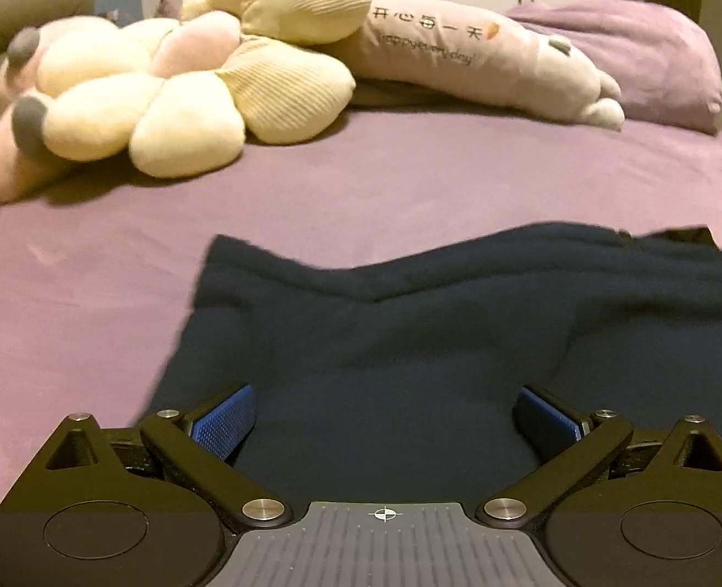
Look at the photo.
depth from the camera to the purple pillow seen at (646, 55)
about 51.8 cm
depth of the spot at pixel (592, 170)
about 39.0 cm
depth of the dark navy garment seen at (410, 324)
about 15.5 cm
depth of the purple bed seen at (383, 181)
about 38.3 cm
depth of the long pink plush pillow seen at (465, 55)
about 48.2 cm
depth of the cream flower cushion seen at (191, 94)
about 42.7 cm
